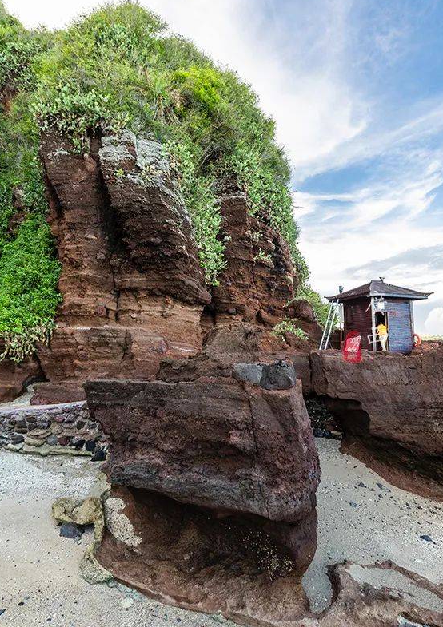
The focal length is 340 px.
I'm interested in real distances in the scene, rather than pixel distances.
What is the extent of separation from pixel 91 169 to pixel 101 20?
7045 mm

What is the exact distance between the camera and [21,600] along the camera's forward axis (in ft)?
12.0

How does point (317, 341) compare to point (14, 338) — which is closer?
point (14, 338)

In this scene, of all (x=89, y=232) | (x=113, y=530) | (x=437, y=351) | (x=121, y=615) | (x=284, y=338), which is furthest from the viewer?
(x=284, y=338)

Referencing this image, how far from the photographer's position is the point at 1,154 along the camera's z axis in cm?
1229

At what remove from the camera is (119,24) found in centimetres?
1131

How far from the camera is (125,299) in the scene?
927 cm

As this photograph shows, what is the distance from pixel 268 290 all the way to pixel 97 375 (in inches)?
259

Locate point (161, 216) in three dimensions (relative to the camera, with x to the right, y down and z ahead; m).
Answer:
(-1.55, -2.57, 8.86)

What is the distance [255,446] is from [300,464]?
53 cm

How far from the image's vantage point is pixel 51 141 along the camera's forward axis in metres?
8.98

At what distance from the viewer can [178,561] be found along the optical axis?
4.06 m

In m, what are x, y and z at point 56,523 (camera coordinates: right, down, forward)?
(-2.22, 2.81, 4.88)

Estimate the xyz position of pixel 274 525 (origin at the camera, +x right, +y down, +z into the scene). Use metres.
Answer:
(0.56, 2.22, 3.77)

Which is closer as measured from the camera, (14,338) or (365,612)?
(365,612)

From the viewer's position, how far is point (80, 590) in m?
3.79

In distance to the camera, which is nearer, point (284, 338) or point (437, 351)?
point (437, 351)

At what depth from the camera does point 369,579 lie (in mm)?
4195

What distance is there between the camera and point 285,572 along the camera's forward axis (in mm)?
3860

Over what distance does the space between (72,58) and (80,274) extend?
7.22 meters

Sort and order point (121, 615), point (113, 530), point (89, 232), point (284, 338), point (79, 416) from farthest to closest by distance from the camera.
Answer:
point (284, 338) > point (89, 232) > point (79, 416) > point (113, 530) > point (121, 615)

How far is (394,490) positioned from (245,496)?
3.94 metres

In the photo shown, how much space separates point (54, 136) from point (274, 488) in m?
9.79
